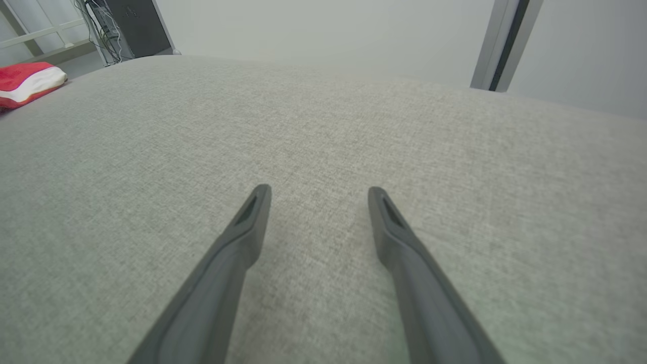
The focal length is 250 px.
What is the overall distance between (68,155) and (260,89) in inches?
6.19

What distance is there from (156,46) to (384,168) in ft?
8.336

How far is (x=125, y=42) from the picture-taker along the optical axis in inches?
70.98

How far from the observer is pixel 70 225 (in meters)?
0.125

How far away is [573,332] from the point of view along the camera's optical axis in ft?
0.238

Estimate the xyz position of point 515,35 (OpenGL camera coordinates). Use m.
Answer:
(0.327, 0.247, -0.402)

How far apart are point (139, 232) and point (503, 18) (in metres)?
0.554

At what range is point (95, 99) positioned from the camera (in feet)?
0.861

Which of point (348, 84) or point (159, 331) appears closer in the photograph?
point (159, 331)

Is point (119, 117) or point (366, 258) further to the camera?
point (119, 117)

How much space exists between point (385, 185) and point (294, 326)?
0.245 feet

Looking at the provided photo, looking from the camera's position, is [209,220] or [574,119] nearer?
[209,220]

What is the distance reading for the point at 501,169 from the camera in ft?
0.421

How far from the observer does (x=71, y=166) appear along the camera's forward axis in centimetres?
16.6

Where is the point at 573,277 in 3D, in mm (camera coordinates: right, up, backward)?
(91, -34, -85)

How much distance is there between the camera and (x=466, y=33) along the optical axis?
42.6 centimetres

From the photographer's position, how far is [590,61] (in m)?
0.361
